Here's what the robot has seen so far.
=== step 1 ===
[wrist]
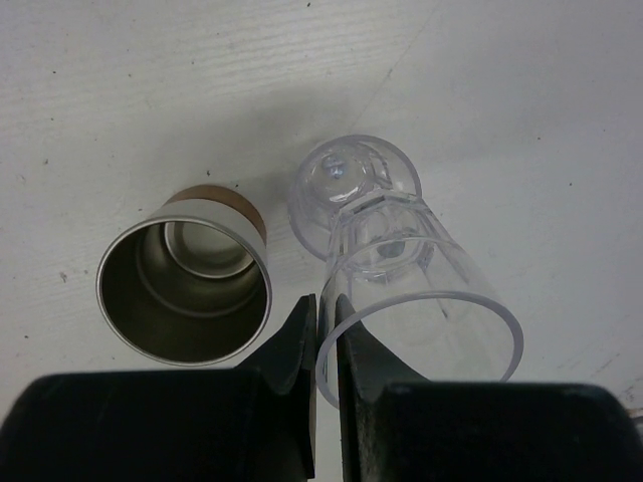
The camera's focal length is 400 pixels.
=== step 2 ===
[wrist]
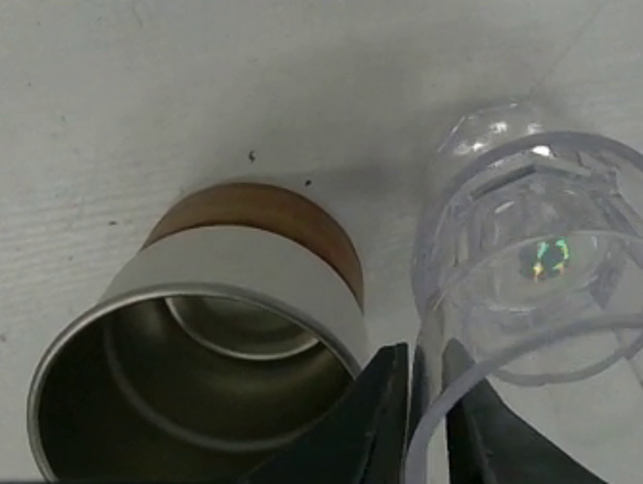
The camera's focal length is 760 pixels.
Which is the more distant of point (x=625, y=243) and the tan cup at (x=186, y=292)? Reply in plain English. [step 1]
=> Point (x=625, y=243), I'd say.
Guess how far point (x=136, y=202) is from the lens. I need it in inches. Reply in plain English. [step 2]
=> About 9.5 inches from the camera.
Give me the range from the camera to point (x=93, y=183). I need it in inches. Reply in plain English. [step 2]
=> It's roughly 9.5 inches from the lens.
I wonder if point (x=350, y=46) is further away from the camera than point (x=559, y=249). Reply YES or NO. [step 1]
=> NO.
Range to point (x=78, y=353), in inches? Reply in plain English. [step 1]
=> Approximately 10.9 inches.
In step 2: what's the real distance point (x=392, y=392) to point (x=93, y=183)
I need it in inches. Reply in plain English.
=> About 5.7 inches, straight-line.
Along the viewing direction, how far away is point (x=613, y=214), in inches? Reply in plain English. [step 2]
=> I'd say 8.7 inches.
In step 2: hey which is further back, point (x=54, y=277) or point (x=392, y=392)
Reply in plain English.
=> Point (x=54, y=277), I'd say.
